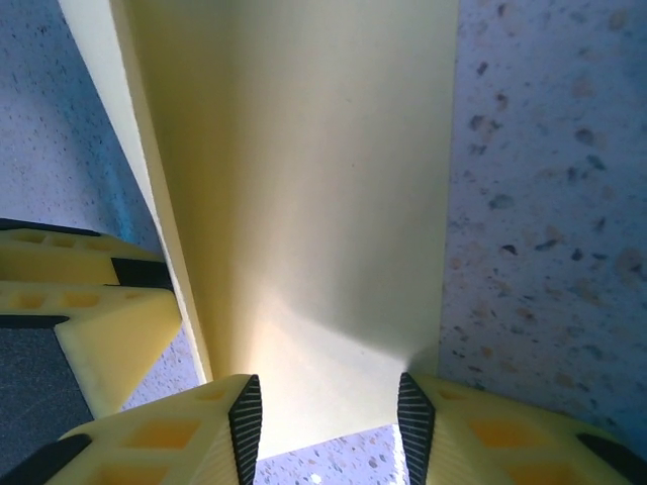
**Question:** If the hand keeps moving straight where it points, how far until the fingertips are level with the pale yellow sheet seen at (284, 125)? I need it in millimetres.
**Answer:** 25 millimeters.

**Question:** Which way in the onboard image, up or down, gets the tool pointing at the pale yellow sheet?
**Answer:** Up.

